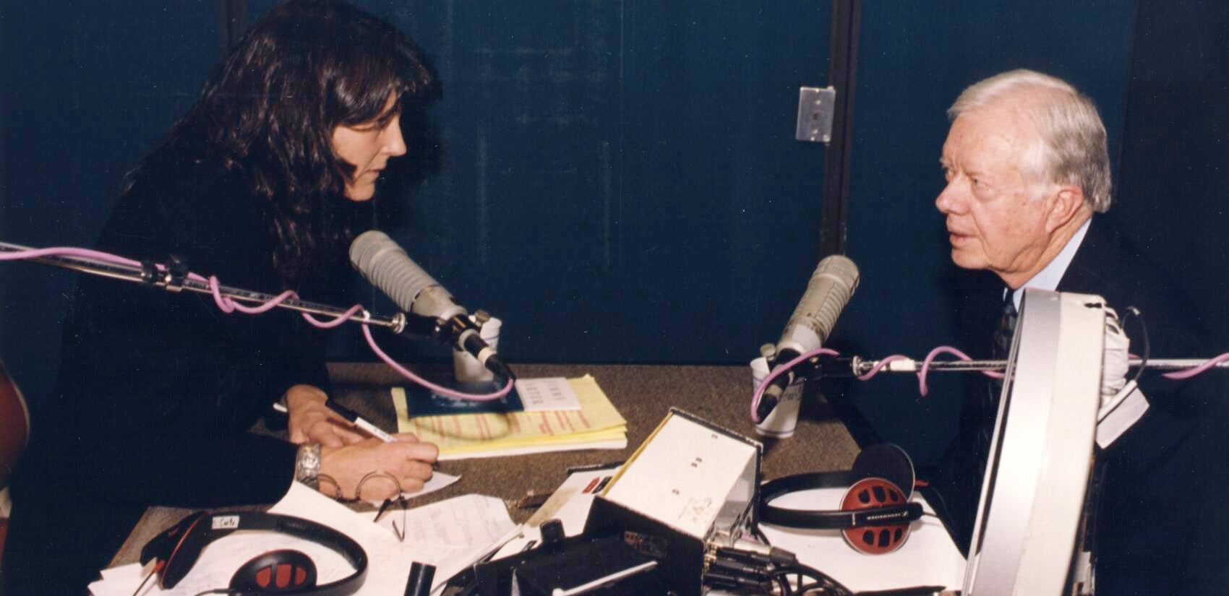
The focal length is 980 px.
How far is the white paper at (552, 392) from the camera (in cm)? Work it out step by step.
Edge pixels: (518, 394), (575, 393)
True size across the view ≈ 10.7 cm
Apparent size = √((575 - 518)² + (394 - 393)²) = 57 px
Depth = focal length × true size / apparent size = 980 × 10.7 / 57 = 184.0 cm
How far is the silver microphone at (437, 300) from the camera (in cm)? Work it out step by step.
Edge pixels: (350, 244), (513, 377)
True size across the view ≈ 31.3 cm
Apparent size = √((513 - 350)² + (377 - 244)²) = 210 px
Depth = focal length × true size / apparent size = 980 × 31.3 / 210 = 146.1 cm
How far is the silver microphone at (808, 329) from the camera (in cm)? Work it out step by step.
Edge pixels: (850, 258), (757, 416)
True size across the view ≈ 27.8 cm
Apparent size = √((850 - 757)² + (416 - 258)²) = 183 px
Depth = focal length × true size / apparent size = 980 × 27.8 / 183 = 148.9 cm
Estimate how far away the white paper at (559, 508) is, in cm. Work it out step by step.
Edge pixels: (492, 557), (622, 466)
True size across the view ≈ 21.7 cm
Apparent size = √((622 - 492)² + (557 - 466)²) = 159 px
Depth = focal length × true size / apparent size = 980 × 21.7 / 159 = 133.7 cm
